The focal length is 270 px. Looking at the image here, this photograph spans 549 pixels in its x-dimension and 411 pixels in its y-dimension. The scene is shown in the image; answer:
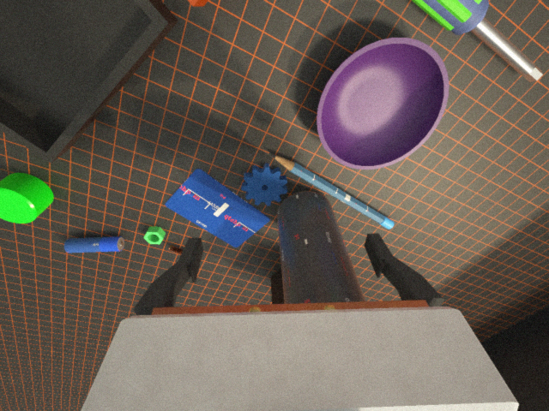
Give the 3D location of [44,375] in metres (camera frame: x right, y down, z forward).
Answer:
(-0.388, 0.287, 0.448)

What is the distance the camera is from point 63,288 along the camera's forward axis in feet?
1.025

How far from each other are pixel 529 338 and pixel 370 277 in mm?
335

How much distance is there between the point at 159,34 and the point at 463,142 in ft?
0.782

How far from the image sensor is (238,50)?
6.86 inches

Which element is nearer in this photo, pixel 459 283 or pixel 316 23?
pixel 316 23

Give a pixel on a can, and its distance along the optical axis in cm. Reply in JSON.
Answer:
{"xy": [314, 253], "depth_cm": 18.1}

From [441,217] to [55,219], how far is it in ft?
1.241

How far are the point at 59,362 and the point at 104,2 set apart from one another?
0.517 m

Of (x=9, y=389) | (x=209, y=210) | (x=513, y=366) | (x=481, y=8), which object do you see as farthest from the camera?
(x=9, y=389)

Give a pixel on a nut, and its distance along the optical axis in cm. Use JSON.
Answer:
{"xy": [154, 238], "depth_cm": 26.7}

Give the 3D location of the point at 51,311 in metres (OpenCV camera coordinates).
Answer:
(-0.284, 0.135, 0.339)

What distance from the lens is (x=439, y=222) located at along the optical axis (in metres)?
0.276

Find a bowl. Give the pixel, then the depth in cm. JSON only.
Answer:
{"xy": [383, 103], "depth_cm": 19.5}

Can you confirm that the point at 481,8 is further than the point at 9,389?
No

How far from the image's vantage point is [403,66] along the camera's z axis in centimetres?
17.8

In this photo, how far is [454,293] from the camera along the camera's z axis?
357 mm

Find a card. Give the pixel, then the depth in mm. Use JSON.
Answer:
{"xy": [216, 209], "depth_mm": 252}

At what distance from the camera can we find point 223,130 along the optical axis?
206 millimetres

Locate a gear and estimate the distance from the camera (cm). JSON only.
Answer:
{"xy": [262, 179], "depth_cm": 22.6}

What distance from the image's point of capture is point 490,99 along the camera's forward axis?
0.662 ft

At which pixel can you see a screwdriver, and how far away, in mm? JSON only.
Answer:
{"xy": [474, 20], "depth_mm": 153}

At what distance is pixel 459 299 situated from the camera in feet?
1.201
